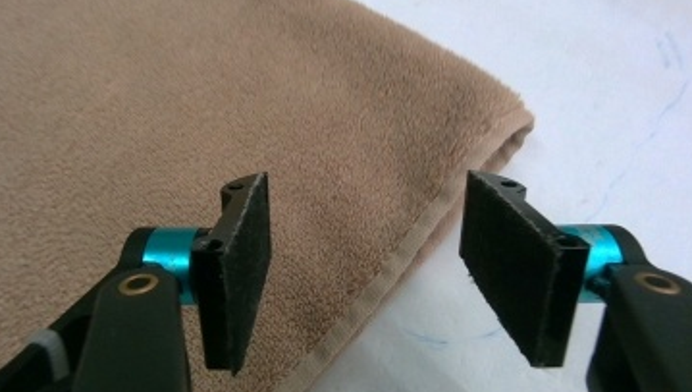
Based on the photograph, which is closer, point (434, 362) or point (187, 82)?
point (434, 362)

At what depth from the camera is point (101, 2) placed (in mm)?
211

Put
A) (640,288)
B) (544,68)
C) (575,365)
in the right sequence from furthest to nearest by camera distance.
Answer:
(544,68)
(575,365)
(640,288)

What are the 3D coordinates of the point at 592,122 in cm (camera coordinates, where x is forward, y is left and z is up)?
(16.7, -9.6, 2.9)

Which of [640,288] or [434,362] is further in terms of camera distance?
[434,362]

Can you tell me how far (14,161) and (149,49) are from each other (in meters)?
0.077

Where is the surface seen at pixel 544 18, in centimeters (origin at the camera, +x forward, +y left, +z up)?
(19.3, -9.0, 8.1)

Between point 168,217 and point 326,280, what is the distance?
0.064 m

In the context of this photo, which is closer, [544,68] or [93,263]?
[93,263]

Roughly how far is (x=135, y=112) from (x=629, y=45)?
0.215 metres

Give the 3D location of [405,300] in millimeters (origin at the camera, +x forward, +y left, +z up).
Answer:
(140, -19, -34)

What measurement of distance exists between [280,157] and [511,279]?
103 millimetres

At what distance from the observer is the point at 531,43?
18.6cm

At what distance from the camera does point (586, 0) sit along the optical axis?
196 mm

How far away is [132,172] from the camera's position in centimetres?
16.4

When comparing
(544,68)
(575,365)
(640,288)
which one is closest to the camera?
(640,288)

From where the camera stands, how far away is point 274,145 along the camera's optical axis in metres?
0.166

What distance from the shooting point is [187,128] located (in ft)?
0.566

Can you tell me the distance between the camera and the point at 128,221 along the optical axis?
6.05 inches

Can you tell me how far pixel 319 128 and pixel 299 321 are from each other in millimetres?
75

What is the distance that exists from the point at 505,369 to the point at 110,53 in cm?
21.3

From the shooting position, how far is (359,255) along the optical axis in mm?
140

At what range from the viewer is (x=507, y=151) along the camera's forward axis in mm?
160
